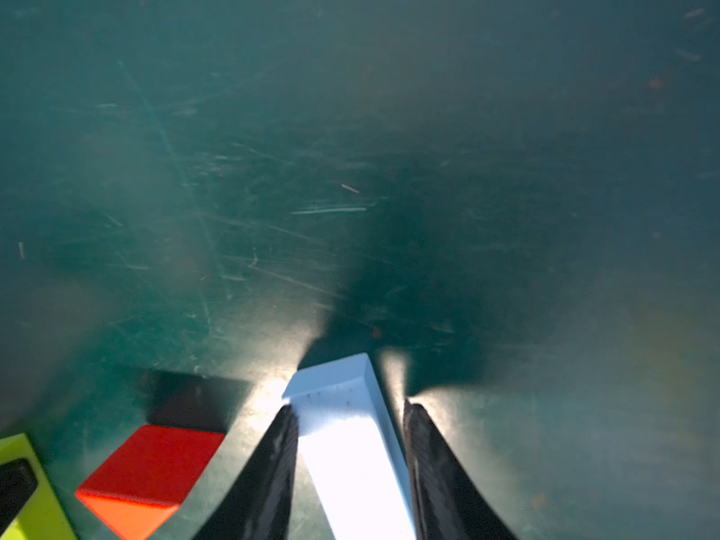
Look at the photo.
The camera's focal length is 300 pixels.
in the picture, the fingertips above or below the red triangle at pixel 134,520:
above
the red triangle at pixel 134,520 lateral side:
left
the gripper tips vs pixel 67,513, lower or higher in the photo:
higher
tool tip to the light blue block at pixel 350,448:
5 millimeters
